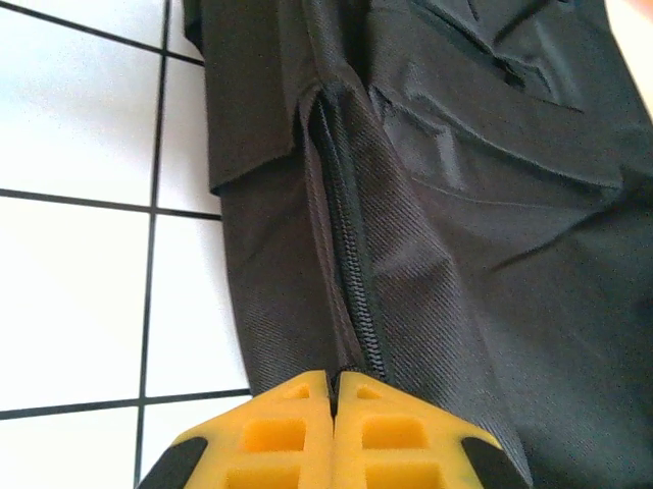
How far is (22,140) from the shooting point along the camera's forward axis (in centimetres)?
19.8

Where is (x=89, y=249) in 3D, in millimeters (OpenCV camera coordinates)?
(-119, 1, 203)

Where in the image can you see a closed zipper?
(348, 243)

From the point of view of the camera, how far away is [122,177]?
218 mm

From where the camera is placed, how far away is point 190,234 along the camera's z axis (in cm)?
23.0

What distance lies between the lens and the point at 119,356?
200mm

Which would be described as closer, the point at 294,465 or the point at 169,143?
the point at 294,465

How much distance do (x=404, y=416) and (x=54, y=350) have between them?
183mm

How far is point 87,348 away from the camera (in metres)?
0.19

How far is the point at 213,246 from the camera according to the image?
0.23 m

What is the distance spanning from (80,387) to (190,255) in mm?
83

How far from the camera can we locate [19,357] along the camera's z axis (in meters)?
0.18

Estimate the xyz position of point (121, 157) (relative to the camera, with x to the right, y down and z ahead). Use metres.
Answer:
(-0.111, -0.049, 0.220)

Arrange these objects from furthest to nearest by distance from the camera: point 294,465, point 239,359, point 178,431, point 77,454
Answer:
point 239,359, point 178,431, point 77,454, point 294,465

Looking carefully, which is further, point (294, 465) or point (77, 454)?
point (77, 454)

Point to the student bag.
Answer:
[491,224]

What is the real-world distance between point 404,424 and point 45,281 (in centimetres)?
19.0

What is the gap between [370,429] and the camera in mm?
72

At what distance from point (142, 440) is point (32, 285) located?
9.1 cm
